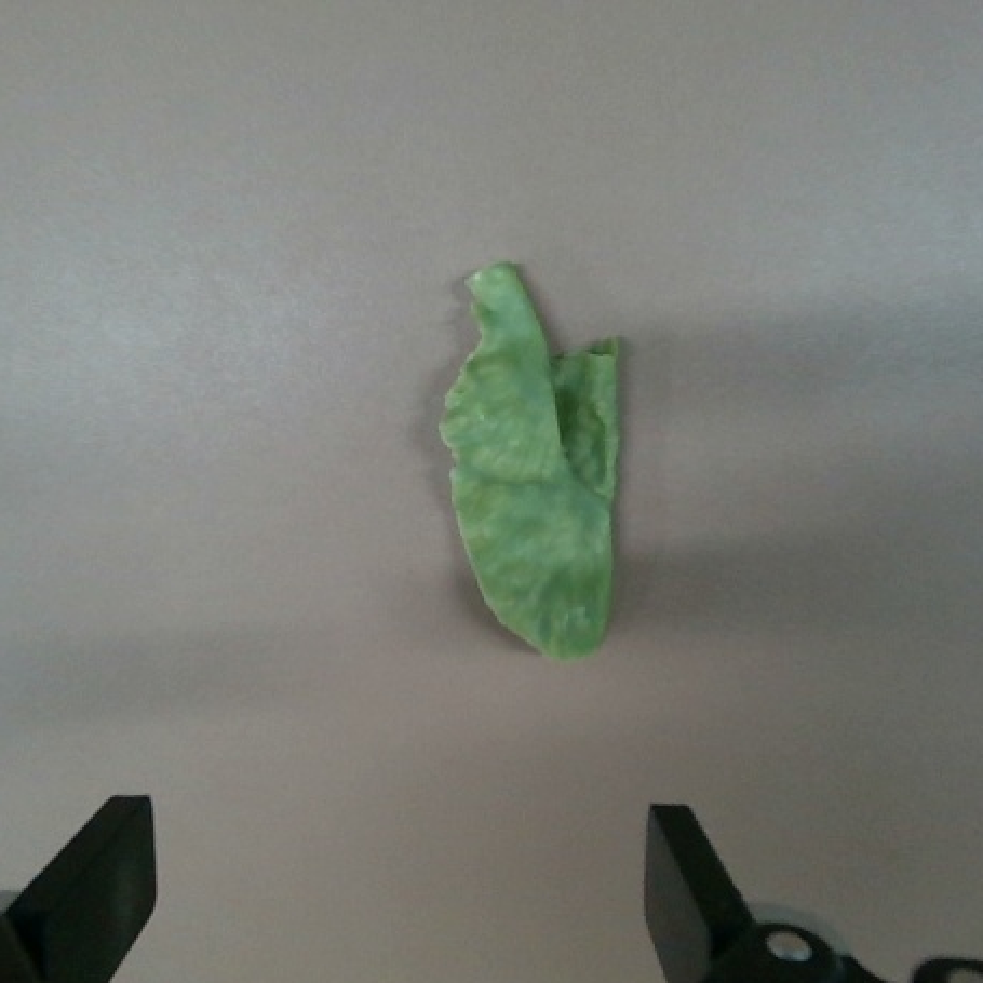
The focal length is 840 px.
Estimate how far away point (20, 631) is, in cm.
33.7
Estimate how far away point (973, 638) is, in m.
0.328
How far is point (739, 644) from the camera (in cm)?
33.1
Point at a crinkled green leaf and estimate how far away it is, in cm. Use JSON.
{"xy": [530, 422], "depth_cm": 29.5}
